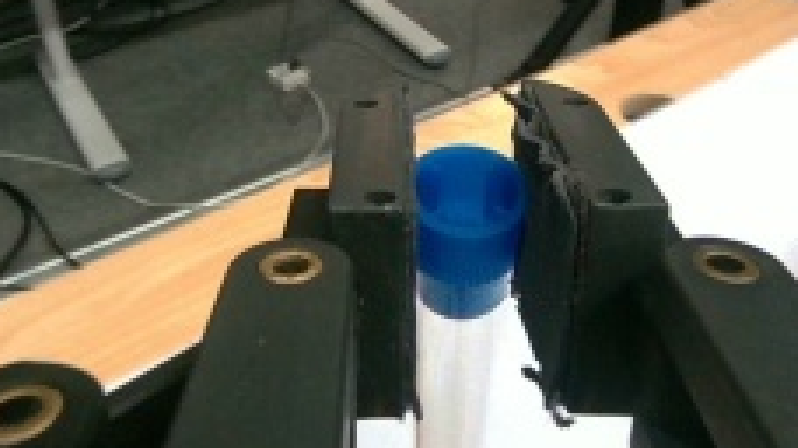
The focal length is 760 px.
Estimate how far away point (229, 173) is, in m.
1.377
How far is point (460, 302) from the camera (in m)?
0.096
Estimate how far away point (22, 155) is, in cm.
141.9
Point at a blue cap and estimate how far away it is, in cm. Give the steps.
Position in the image: (470, 187)
Edge pixels: (470, 148), (470, 316)
Span in the image = 316 - 148 = 168 px
Actual span ≈ 2.2 cm
Depth = focal length · actual span / span in the image = 760 · 2.2 / 168 = 10.0 cm
